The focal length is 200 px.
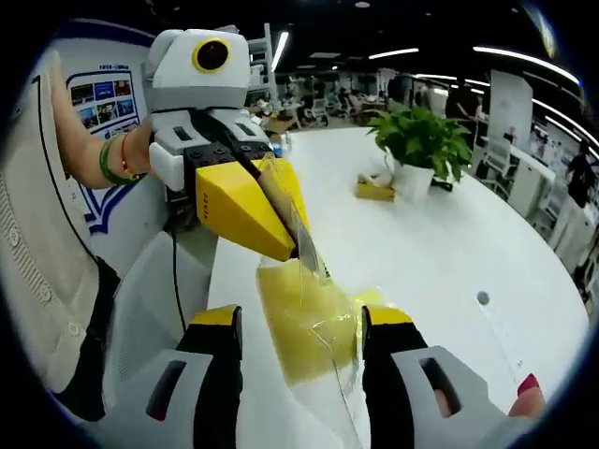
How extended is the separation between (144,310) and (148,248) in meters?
0.13

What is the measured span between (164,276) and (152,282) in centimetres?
3.4

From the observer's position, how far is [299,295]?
8.0cm

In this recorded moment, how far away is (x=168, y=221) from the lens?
1962 mm

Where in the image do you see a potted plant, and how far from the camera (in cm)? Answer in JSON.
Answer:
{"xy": [421, 140], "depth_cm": 46.1}

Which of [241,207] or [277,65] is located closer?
[241,207]

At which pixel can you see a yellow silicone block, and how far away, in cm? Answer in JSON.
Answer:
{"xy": [298, 327], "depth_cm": 7.7}

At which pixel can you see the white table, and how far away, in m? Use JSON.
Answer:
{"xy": [449, 243], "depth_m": 0.426}

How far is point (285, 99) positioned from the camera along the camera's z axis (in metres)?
5.03

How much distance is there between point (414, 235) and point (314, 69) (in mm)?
5860

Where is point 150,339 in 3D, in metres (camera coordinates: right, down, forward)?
(-0.281, 0.221, 0.238)

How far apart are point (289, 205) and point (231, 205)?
2.1cm

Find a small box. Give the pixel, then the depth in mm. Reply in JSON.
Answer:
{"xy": [374, 190], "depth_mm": 606}

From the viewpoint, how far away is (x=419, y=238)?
18.09 inches

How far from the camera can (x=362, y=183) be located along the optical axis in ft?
2.02

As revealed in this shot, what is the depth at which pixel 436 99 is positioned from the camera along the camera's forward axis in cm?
308.6

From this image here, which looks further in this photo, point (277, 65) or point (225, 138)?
point (277, 65)

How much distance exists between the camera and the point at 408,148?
0.44m

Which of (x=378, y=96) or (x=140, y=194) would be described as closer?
(x=140, y=194)

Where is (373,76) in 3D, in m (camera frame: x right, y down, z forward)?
(1.983, -3.930, 4.051)

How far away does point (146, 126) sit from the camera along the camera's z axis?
0.373ft
